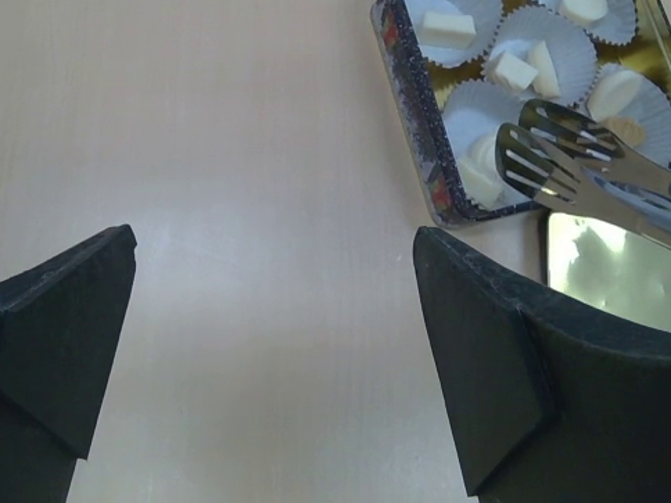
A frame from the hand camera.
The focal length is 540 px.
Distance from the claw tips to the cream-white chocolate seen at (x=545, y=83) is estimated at 27.7 centimetres.
